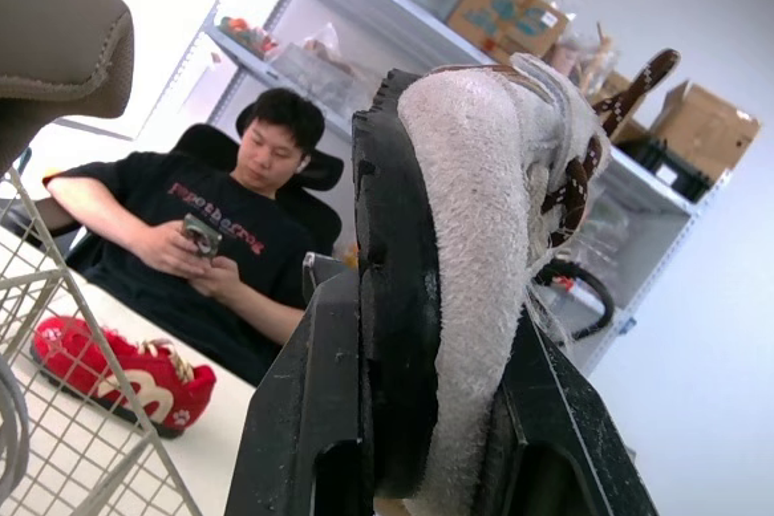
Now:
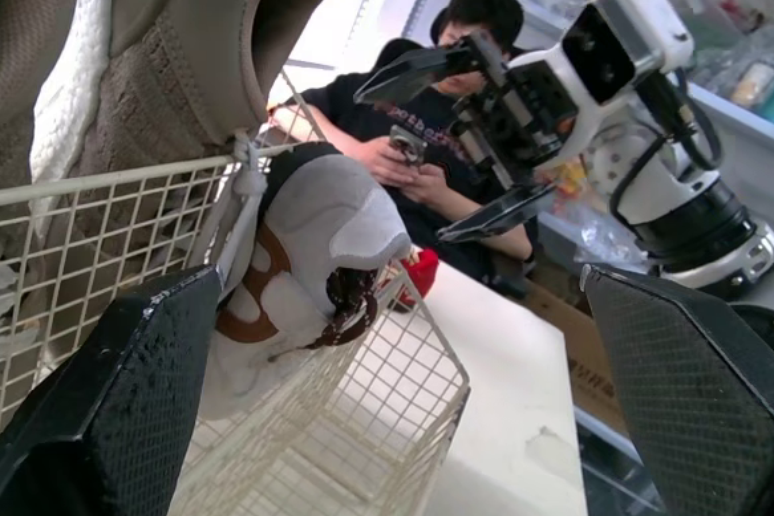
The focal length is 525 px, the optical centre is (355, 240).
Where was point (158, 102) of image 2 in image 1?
out of view
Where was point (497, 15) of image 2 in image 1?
[300, 120]
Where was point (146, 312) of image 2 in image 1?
on the gripper
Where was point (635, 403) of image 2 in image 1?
on the gripper
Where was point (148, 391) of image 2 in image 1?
on the gripper
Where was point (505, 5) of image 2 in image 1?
[308, 113]
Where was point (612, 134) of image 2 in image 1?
hidden
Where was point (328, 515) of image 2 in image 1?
out of view
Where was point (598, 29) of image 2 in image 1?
hidden
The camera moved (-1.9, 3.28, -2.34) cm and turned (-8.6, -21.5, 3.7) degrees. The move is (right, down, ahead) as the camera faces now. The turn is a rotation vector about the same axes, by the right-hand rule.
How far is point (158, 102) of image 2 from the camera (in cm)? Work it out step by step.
Match in image 1: out of view, so can't triangulate
Depth by eye ~ 16.8 cm
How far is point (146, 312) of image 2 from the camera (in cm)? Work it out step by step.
Match in image 1: it moves with the camera, so can't triangulate
Depth by eye ~ 7.2 cm
